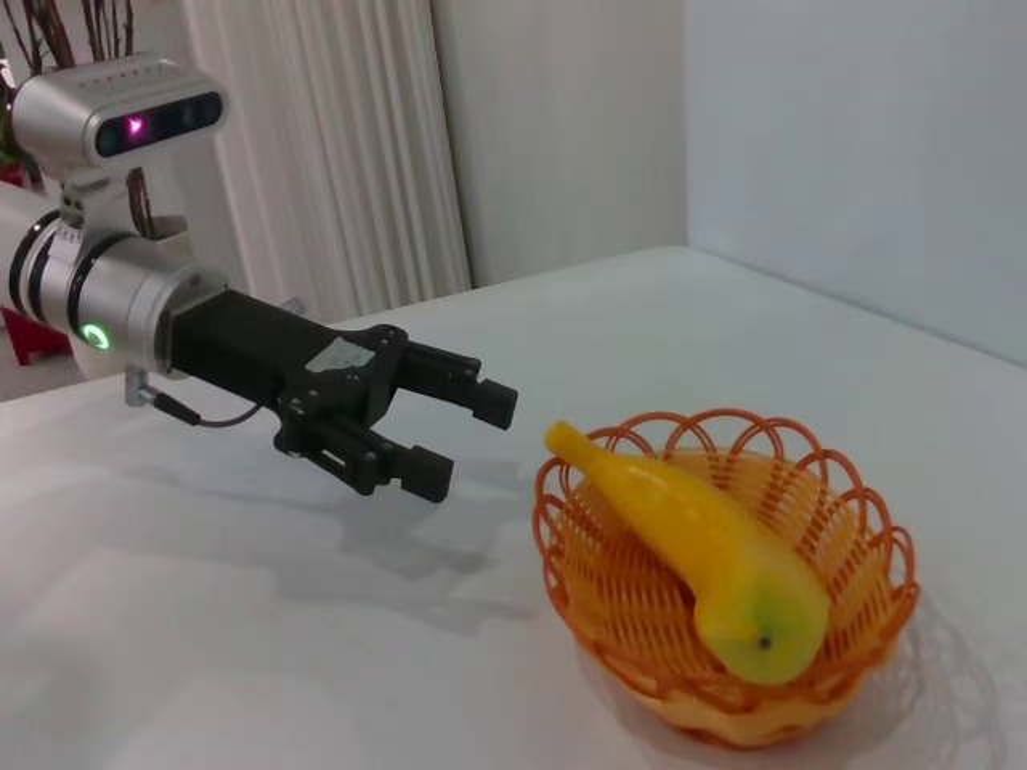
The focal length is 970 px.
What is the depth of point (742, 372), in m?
0.580
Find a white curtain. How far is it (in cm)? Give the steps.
Location: (323, 146)
Opposite edges: (220, 166), (446, 132)
Size in pixels = √((446 − 220)² + (166 − 132)²) = 229 px
Actual size ≈ 35.1 cm
Distance from the camera = focal length × actual size / size in pixels = 970 × 35.1 / 229 = 148.7 cm
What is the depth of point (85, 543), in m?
0.488
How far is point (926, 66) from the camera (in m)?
0.564
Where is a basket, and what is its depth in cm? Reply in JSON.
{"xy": [865, 546], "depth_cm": 35.3}
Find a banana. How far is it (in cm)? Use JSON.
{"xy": [706, 538], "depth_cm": 34.3}
